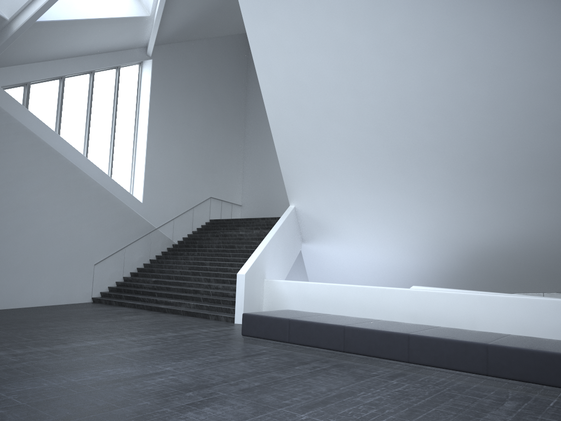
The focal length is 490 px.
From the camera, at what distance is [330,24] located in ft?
36.8

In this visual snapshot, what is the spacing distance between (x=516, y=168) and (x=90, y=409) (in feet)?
32.6

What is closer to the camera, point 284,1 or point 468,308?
point 468,308

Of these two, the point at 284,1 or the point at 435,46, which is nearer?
the point at 435,46

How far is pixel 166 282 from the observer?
649 inches

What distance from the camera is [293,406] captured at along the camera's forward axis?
17.7 ft

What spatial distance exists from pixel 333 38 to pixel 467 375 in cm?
796

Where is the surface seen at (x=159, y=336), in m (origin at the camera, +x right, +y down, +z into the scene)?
(-2.46, 2.56, 9.88)

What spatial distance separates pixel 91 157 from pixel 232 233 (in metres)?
6.25

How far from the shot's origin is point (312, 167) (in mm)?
15710

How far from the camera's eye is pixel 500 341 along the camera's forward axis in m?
7.02

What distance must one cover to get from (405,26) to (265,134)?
1673cm

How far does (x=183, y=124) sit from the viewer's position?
71.3 ft

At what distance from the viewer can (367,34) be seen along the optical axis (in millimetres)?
10818

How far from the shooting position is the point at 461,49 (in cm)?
975

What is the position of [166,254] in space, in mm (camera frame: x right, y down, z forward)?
(-4713, 1820, 20045)

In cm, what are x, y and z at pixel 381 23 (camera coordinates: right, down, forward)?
(215, -400, 1041)

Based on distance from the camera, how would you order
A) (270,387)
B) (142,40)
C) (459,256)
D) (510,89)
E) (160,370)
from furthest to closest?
1. (142,40)
2. (459,256)
3. (510,89)
4. (160,370)
5. (270,387)

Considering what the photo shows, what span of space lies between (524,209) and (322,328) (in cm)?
648

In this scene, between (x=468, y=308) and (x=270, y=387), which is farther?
(x=468, y=308)

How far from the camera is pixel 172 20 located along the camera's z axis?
18.3 meters

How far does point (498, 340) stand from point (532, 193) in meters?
5.42

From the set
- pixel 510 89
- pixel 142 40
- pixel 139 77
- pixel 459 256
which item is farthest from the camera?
pixel 139 77
